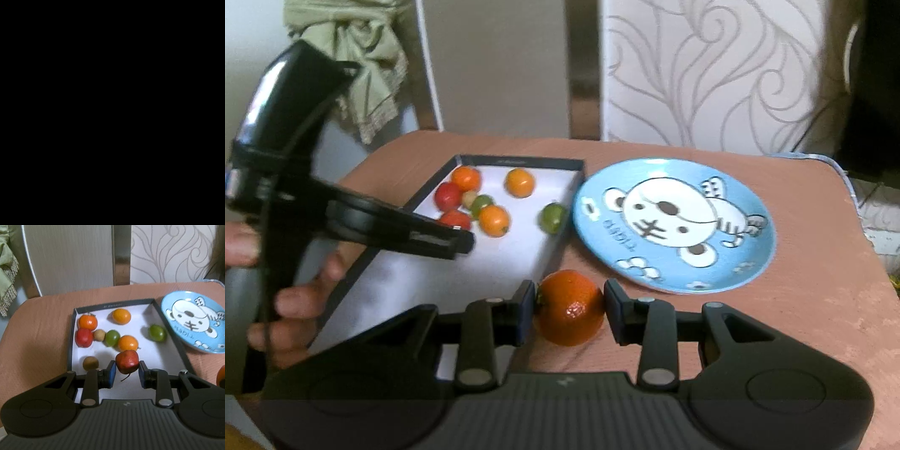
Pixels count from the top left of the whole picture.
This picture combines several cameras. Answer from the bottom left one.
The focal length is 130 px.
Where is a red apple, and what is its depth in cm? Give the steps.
Position in the image: (127, 363)
Endpoints: (124, 350), (131, 373)
Size in pixels = √((131 - 124)² + (373 - 350)²) = 24 px
True size ≈ 2.5 cm
Depth = focal length × true size / size in pixels = 130 × 2.5 / 24 = 13.5 cm
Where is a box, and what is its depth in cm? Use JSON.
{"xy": [73, 335], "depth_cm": 21.0}
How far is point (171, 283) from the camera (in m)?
0.400
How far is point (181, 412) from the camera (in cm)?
5.0
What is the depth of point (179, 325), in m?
0.263
